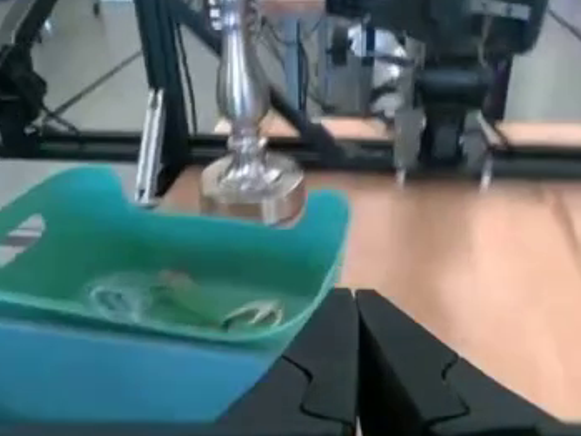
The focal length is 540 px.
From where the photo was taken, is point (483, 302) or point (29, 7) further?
point (29, 7)

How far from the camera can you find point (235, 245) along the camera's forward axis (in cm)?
48.8

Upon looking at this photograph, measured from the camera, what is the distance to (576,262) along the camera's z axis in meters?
0.54

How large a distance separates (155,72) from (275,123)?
187 millimetres

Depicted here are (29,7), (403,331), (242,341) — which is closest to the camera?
(403,331)

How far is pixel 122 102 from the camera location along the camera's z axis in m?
3.09

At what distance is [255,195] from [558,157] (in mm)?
408

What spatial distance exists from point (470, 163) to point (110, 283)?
1.493ft

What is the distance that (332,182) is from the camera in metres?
0.70

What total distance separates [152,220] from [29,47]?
439mm

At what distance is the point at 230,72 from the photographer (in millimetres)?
569

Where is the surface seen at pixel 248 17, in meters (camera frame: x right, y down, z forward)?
(-0.042, -0.202, 0.546)

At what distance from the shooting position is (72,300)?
481 millimetres

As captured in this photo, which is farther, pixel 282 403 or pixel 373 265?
pixel 373 265

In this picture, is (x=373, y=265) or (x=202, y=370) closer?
(x=202, y=370)

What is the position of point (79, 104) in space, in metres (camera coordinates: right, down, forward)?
(-1.185, -0.640, 3.065)

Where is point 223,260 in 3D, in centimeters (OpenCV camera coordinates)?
(-6.1, 3.9, 49.9)

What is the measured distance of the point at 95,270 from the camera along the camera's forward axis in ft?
1.65

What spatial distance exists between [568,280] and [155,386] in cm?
39.9

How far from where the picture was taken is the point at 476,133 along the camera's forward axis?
68.5 cm

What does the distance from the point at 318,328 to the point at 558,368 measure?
1.337 ft

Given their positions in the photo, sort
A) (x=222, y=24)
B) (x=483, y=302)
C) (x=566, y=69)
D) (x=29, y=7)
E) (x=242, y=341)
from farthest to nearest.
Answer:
(x=566, y=69)
(x=29, y=7)
(x=222, y=24)
(x=483, y=302)
(x=242, y=341)

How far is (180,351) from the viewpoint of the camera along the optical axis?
295mm
